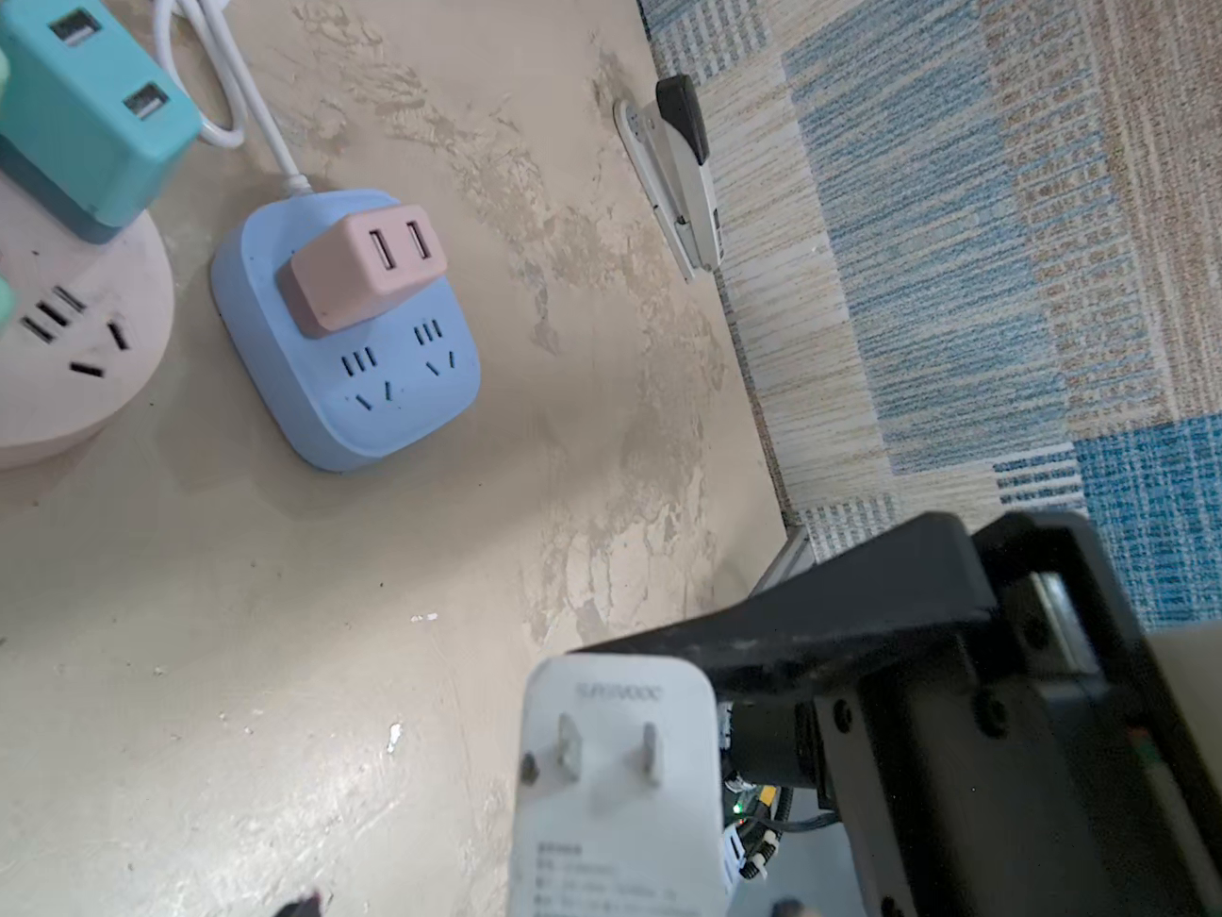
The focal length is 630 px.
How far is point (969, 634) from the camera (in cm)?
12.2
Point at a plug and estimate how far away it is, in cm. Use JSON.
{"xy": [101, 122], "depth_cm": 15.3}
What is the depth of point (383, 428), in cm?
25.6
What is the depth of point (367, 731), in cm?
26.0
